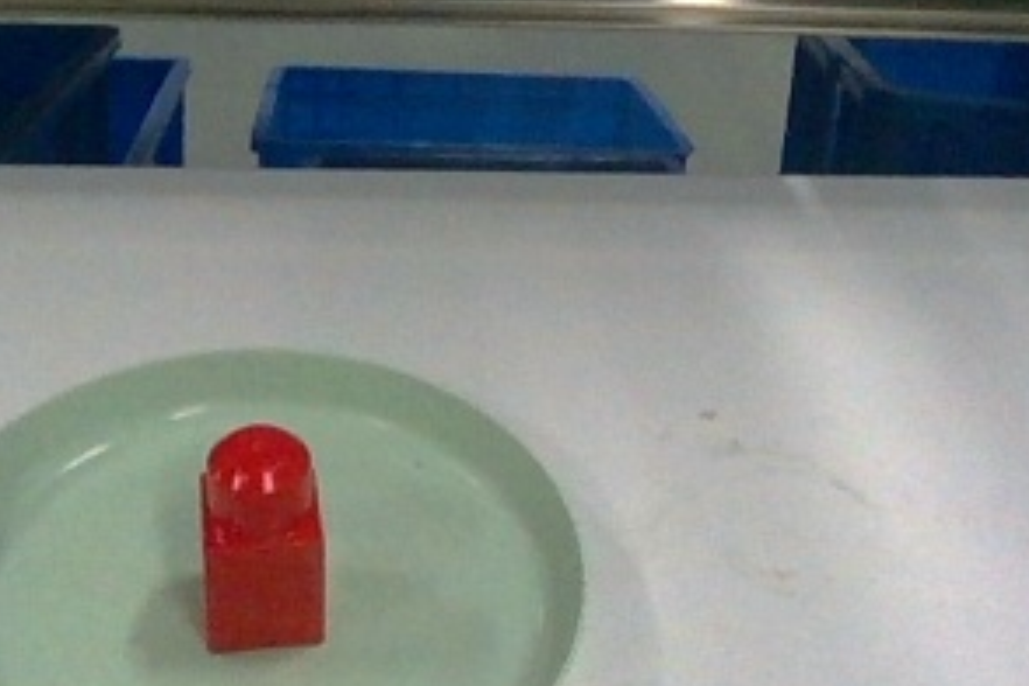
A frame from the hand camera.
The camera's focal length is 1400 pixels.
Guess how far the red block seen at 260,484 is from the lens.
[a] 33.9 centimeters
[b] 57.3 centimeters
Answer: [a] 33.9 centimeters
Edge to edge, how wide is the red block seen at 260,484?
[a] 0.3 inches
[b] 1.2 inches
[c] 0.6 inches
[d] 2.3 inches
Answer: [b] 1.2 inches
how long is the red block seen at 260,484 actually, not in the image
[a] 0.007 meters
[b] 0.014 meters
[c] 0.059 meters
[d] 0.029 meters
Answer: [c] 0.059 meters
